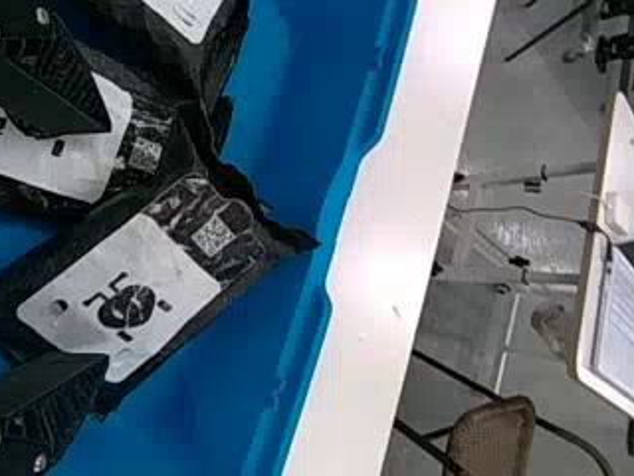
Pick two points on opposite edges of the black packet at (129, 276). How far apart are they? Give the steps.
Physical size: about 6.5 cm
Edges: (85, 221), (184, 343)
Apparent size = sqrt((184 - 85)^2 + (343 - 221)^2) = 157 px
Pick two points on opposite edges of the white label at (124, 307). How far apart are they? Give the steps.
Physical size: about 5.0 cm
Edges: (79, 260), (162, 346)
Apparent size = sqrt((162 - 79)^2 + (346 - 260)^2) = 120 px
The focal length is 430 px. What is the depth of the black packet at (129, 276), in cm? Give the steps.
Distance = focal length * physical size / apparent size = 430 * 6.5 / 157 = 17.8 cm
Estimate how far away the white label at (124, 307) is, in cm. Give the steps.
Distance = focal length * physical size / apparent size = 430 * 5.0 / 120 = 17.9 cm
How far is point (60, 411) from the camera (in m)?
0.134
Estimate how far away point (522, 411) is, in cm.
118.9
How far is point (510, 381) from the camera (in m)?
2.092
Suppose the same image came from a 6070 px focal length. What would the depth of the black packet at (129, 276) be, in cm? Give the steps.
Distance = focal length * physical size / apparent size = 6070 * 6.5 / 157 = 251.3 cm
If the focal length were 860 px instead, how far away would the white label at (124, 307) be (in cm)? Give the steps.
Distance = focal length * physical size / apparent size = 860 * 5.0 / 120 = 35.8 cm
